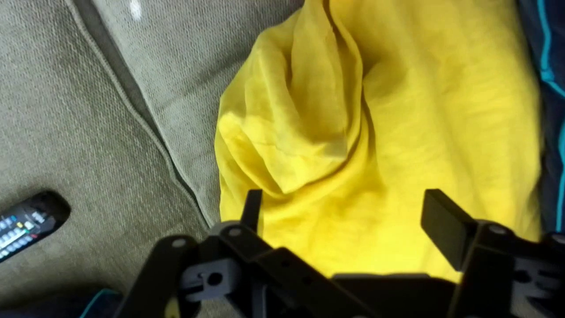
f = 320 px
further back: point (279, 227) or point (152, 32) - point (152, 32)
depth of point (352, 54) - 10.4 inches
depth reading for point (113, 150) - 15.3 inches
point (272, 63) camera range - 9.7 inches
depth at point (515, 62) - 9.3 inches
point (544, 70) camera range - 8.5 inches
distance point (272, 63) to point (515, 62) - 7.0 inches
